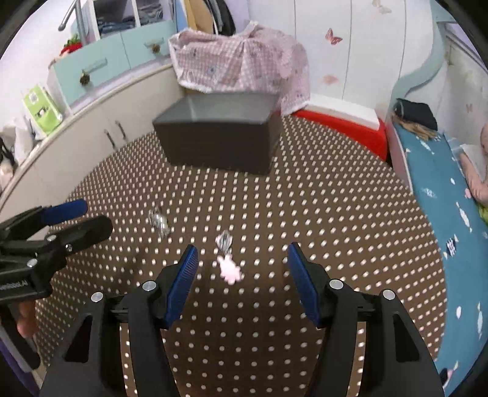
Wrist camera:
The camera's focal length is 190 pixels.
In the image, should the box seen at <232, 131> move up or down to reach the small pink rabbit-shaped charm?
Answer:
down
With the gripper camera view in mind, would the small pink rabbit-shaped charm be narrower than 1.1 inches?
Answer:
yes
